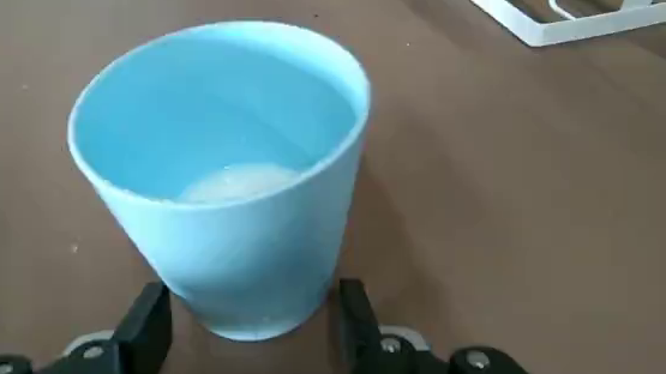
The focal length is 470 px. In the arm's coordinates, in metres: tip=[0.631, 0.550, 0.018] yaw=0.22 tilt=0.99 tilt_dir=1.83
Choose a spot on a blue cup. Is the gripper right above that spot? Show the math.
Blue cup: at (246, 203)
Going straight down, the gripper lands at: (261, 312)
Offset right in the image ≈ 0.007 m (as if seen from straight overhead; perspective puts the point's pixel left of the landing spot)
Offset up in the image ≈ -0.023 m (as if seen from straight overhead; perspective puts the point's pixel above the landing spot)
Image right, in the arm's axes = (cos(yaw), sin(yaw)) = (cos(0.22), sin(0.22)) = (0.976, 0.218)
Image up, in the arm's axes = (-sin(yaw), cos(yaw)) = (-0.218, 0.976)
Move = offset right · image right + offset up · image up = 0.007 · (0.976, 0.218) + (-0.023) · (-0.218, 0.976) = (0.012, -0.021) m
Target = tip + move = (0.631, 0.550) + (0.012, -0.021) = (0.643, 0.529) m
Length of the move = √(0.012² + (-0.021)²) = 0.024 m
Lined up (within 0.02 m)? 0.024 ≥ 0.02, so no
